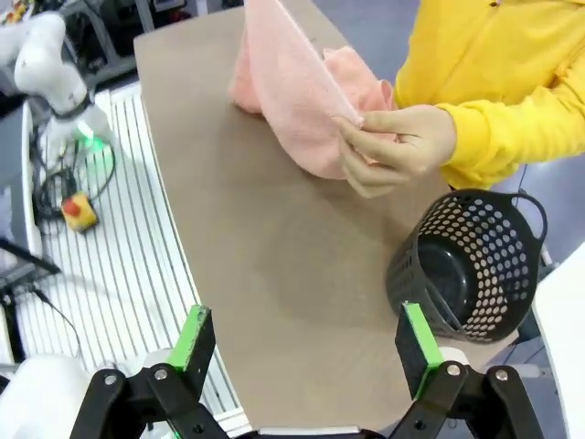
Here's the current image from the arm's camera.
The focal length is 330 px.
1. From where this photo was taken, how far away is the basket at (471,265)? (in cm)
about 61.2cm
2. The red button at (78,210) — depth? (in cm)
about 69.6cm
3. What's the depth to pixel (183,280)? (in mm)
about 735mm
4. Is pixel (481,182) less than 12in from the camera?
no
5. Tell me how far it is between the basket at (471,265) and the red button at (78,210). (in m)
about 0.908m
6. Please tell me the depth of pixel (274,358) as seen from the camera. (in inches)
about 22.2in
